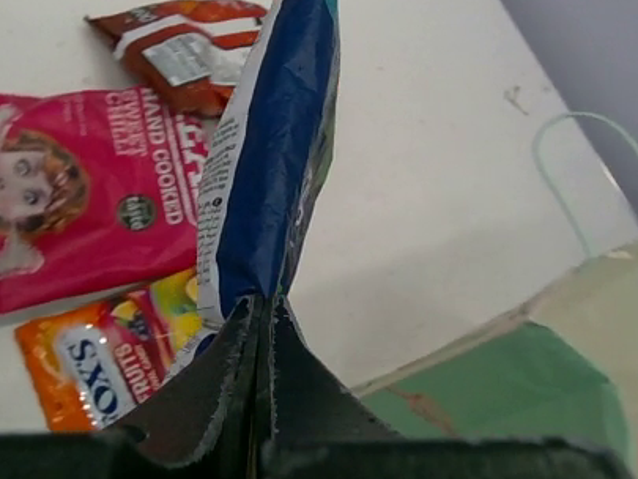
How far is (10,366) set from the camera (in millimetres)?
444

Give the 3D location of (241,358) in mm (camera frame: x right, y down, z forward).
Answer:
(-13, 19, 100)

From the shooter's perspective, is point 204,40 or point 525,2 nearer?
point 204,40

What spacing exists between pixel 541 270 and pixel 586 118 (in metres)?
0.301

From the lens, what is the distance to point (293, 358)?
100mm

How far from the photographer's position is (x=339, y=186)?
63.5cm

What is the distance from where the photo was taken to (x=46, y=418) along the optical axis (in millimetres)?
440

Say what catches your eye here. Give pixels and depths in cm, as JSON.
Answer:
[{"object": "orange-yellow candy packet", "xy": [101, 360], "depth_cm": 44.4}, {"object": "pink packet", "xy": [38, 188], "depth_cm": 45.3}, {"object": "red-white-brown packet", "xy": [180, 51], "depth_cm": 52.7}]

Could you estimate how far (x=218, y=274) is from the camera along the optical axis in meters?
0.144

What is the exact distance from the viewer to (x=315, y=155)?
0.162 m

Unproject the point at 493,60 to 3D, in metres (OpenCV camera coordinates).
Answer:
(0.239, -0.245, 0.832)

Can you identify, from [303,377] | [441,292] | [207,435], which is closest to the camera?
[207,435]

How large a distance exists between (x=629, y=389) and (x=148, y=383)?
30.9 cm

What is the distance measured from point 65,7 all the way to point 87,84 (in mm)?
92

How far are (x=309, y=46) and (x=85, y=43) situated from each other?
0.489 metres

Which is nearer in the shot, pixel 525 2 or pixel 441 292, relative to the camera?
pixel 441 292

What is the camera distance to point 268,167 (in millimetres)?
149

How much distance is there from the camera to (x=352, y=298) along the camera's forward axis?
1.931 ft
